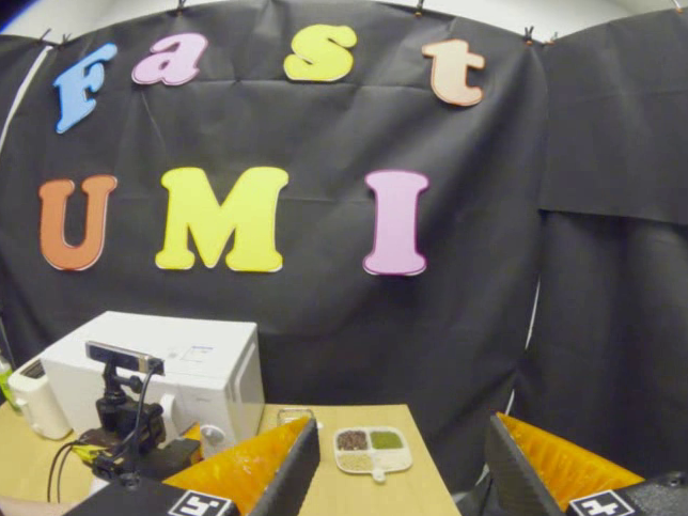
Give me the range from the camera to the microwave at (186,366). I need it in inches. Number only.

21

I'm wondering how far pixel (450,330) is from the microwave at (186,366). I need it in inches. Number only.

29

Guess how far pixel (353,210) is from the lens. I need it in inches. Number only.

36

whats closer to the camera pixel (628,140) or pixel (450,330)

pixel (628,140)

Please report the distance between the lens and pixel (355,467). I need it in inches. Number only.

22

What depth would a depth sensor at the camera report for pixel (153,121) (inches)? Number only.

32

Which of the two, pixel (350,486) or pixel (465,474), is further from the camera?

pixel (465,474)

